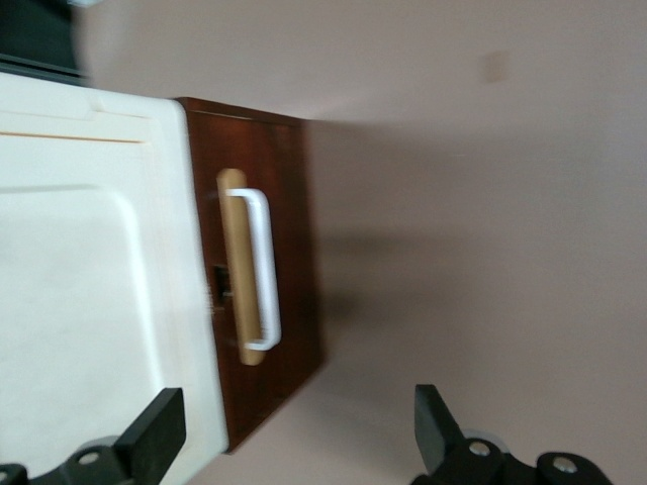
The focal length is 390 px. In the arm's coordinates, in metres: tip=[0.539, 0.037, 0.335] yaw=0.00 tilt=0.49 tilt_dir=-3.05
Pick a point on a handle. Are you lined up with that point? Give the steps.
Handle: at (255, 197)
Spot straight below the gripper: (450, 239)
Gap right in the image ≈ -0.155 m
Gap up in the image ≈ 0.055 m
Image right, in the arm's axes = (cos(yaw), sin(yaw)) = (cos(0.00), sin(0.00)) = (1.000, 0.000)
Image up, in the arm's axes = (-sin(yaw), cos(yaw)) = (0.000, 1.000)
Move = gap right × image right + gap up × image up = -0.155 × (1.000, 0.000) + 0.055 × (0.000, 1.000) = (-0.155, 0.055) m
Goal = tip + move = (0.539, 0.037) + (-0.155, 0.055) = (0.384, 0.092) m
Distance to move = √((-0.155)² + 0.055²) = 0.164 m
Lined up (within 0.02 m)? 0.164 ≥ 0.02, so no
